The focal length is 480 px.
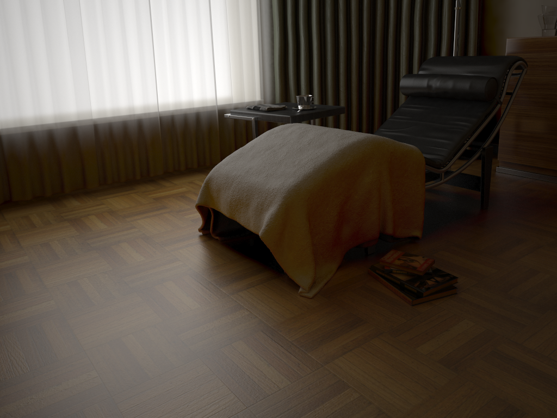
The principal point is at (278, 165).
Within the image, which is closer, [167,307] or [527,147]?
[167,307]

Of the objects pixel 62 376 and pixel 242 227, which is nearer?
pixel 62 376

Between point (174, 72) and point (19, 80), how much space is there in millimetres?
971

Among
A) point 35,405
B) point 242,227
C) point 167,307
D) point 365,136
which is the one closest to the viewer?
point 35,405

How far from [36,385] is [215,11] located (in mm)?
2778

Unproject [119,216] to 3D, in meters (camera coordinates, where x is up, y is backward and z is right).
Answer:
(-0.28, -2.69, -0.89)

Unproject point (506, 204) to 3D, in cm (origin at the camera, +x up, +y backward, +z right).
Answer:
(-22, -265, 126)

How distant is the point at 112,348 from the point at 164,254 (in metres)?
0.69

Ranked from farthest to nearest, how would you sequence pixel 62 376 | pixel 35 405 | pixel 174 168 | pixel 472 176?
pixel 174 168 → pixel 472 176 → pixel 62 376 → pixel 35 405

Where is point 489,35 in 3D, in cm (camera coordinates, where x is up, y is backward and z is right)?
(99, -365, 160)

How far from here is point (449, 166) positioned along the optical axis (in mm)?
2371

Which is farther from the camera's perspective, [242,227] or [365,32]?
[365,32]

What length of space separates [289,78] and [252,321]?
251 centimetres

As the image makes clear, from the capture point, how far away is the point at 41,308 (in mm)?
1735

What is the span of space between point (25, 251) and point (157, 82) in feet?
4.93

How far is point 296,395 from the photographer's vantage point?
1254mm

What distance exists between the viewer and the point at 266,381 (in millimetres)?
1313

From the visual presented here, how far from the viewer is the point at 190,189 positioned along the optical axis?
317cm

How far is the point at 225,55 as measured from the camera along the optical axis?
3579mm

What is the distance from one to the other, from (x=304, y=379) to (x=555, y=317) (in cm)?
87

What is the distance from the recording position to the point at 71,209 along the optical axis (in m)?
2.84

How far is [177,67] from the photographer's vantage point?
132 inches

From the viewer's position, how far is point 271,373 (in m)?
1.35
